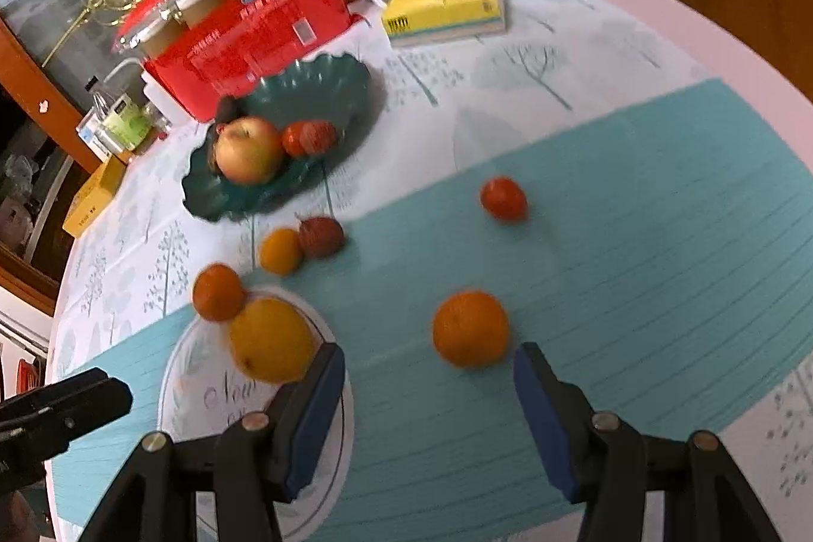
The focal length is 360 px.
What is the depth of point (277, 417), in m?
0.079
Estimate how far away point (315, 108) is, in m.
0.360
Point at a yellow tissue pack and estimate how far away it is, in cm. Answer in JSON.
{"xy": [435, 9], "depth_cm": 33.0}
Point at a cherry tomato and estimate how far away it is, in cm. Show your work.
Location: (501, 195)
Edge pixels: (480, 199), (526, 199)
Apparent span = 526 - 480 = 46 px
Physical span: about 2.8 cm
Depth = focal length * physical span / apparent span = 360 * 2.8 / 46 = 21.9 cm
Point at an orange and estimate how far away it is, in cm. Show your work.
Location: (472, 324)
Edge pixels: (432, 329), (509, 329)
Apparent span = 509 - 432 = 77 px
Physical span: about 3.9 cm
Depth = focal length * physical span / apparent span = 360 * 3.9 / 77 = 18.2 cm
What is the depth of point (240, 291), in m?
0.253
